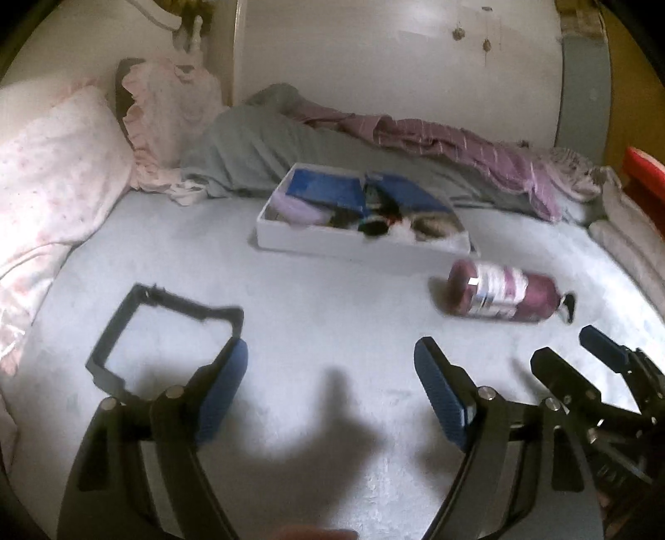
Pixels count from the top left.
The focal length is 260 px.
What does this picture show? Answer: A gripper's black jaws with blue-grey pads reach over a light grey bed where a white box of assorted items, a purple bottle and a dark rectangular frame lie near pillows and bunched-up fabric.
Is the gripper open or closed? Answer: The gripper is open.
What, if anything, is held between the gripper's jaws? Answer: Nothing is held between the jaws.
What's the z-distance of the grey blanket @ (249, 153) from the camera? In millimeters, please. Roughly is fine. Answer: 393 mm
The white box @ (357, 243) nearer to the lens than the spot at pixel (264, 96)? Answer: Yes
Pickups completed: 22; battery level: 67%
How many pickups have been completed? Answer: 22 pickups
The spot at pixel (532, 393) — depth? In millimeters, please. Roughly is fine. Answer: 154 mm
